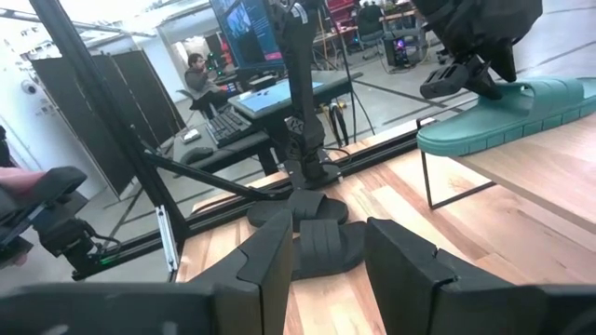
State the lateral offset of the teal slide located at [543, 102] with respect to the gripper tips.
30.7 cm to the right.
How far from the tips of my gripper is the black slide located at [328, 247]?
40.6 cm.
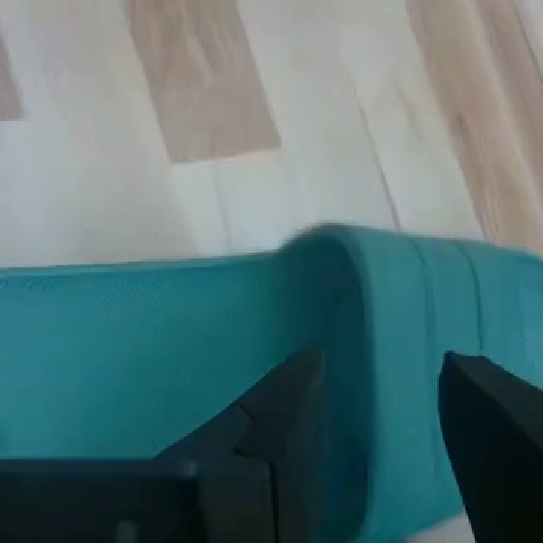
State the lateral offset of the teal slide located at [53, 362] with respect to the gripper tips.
9.4 cm to the left.
